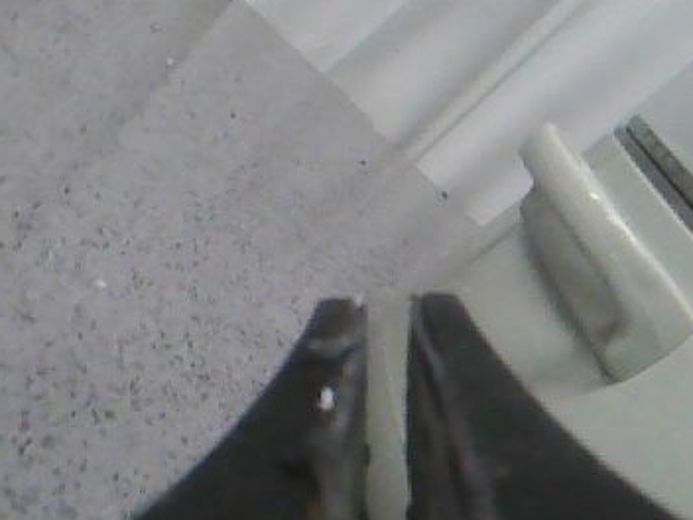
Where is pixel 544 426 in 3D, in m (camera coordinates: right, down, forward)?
(0.017, 0.014, 0.084)

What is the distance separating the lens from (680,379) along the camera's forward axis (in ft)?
0.733

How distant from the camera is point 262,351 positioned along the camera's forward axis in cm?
34.2

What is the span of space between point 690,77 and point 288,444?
25.21 inches

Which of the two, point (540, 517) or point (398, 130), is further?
point (398, 130)

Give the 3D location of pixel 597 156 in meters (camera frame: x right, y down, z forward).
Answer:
(0.072, -0.029, 0.275)

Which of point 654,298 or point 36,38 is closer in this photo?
point 654,298

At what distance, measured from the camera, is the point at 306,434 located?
0.083m

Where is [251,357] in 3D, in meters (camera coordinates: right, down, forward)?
(-0.032, 0.032, 0.332)

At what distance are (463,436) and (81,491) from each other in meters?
0.170

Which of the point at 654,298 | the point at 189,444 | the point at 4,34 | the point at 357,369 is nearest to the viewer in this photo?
the point at 357,369

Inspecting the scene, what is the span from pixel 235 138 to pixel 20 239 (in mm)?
192

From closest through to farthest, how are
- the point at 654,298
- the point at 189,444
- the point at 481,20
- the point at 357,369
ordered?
the point at 357,369, the point at 654,298, the point at 189,444, the point at 481,20

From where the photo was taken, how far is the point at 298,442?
0.081m

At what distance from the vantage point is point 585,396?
0.235 m

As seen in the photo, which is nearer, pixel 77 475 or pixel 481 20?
pixel 77 475

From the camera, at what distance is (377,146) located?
0.655 meters

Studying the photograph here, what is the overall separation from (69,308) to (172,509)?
212 mm

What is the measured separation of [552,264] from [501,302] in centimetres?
2.0

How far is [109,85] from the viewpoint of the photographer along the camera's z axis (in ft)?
1.273

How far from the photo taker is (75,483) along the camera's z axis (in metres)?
0.234

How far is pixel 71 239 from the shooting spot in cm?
29.5

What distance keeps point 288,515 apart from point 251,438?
0.045 feet
